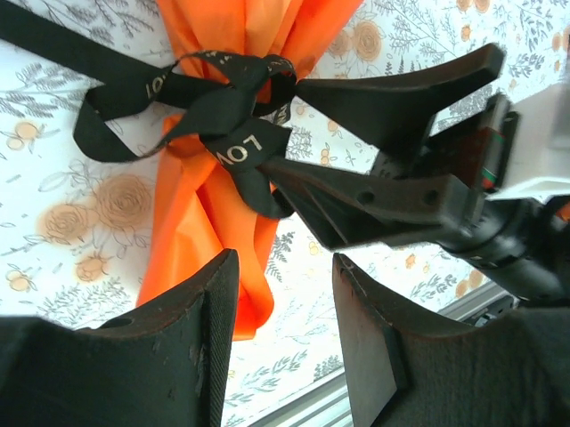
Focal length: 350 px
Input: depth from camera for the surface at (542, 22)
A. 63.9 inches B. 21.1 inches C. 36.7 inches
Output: B
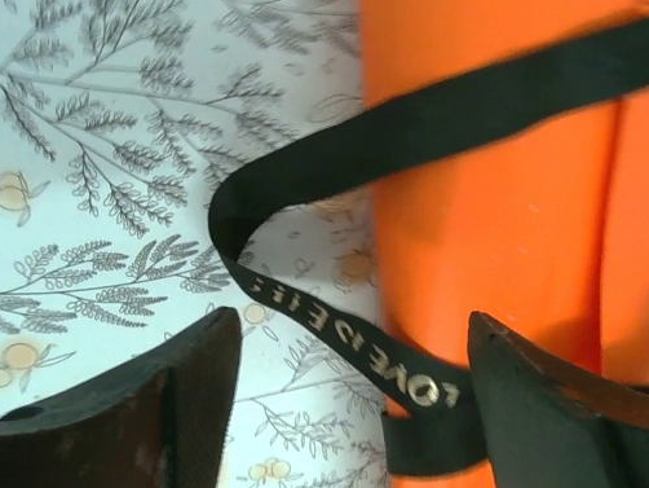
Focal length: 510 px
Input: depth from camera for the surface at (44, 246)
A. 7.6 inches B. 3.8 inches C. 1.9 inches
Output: A
